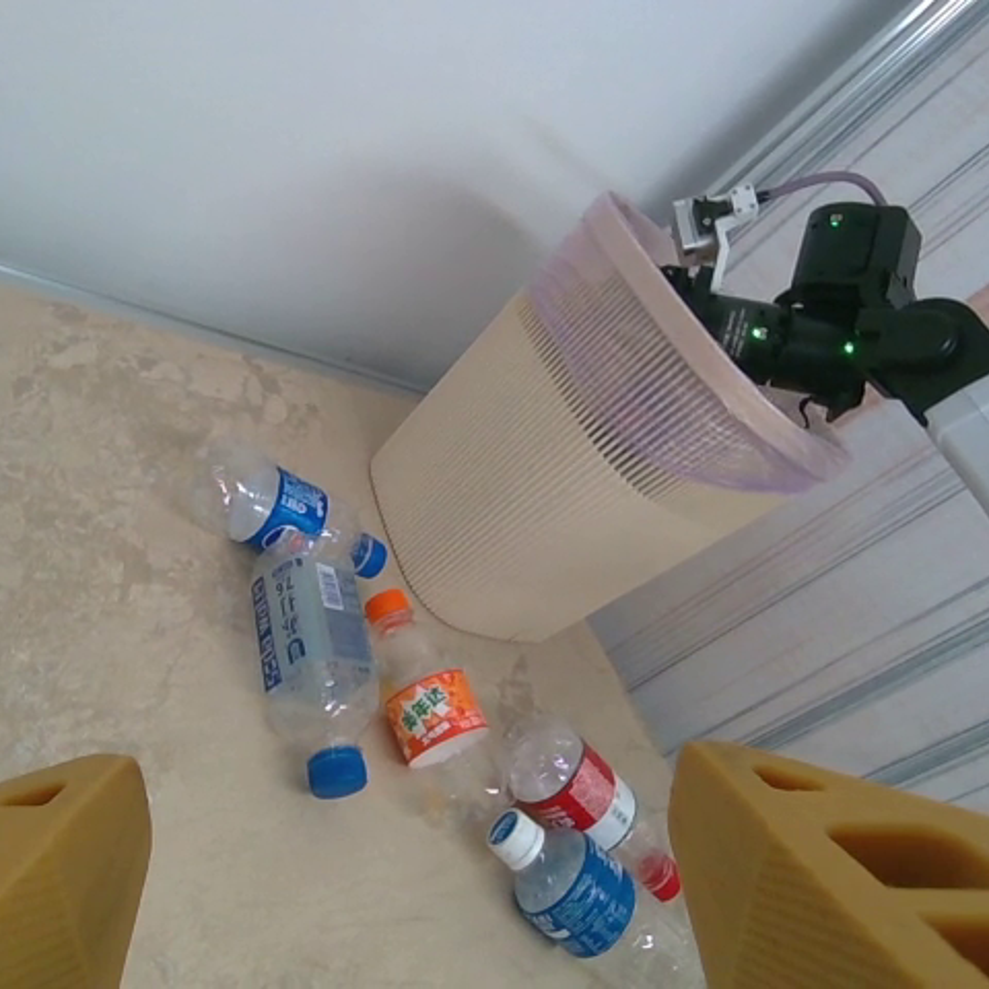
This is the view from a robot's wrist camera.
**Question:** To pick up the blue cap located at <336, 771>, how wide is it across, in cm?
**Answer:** 3.2 cm

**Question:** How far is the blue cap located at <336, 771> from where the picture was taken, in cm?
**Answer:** 43.7 cm

